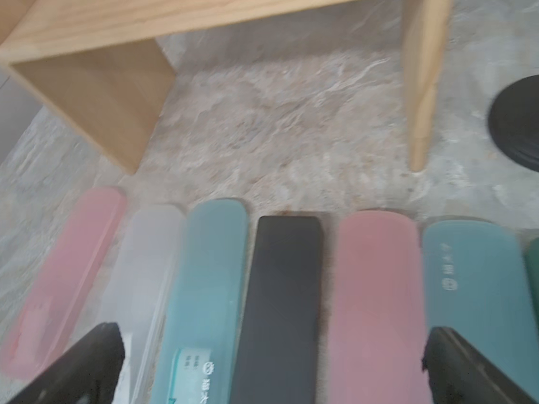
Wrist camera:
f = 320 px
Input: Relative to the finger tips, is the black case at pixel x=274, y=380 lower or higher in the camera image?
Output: Lower
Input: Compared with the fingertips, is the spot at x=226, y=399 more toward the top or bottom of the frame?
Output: Bottom
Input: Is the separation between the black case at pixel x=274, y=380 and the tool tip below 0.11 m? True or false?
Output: False
